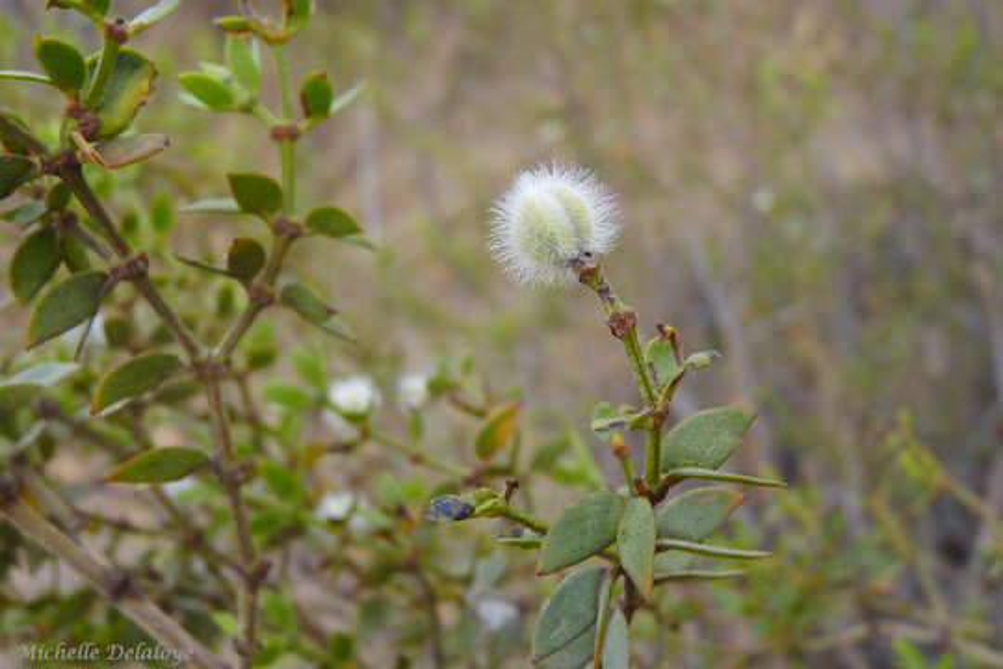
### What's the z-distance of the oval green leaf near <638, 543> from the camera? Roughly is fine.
Around 9 centimeters

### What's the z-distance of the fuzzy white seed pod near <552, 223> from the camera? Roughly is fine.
Around 10 centimeters

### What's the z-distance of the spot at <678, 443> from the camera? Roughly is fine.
Around 10 centimeters

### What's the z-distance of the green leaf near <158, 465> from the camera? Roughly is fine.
Around 11 centimeters

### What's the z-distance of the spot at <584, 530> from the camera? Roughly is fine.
Around 9 centimeters

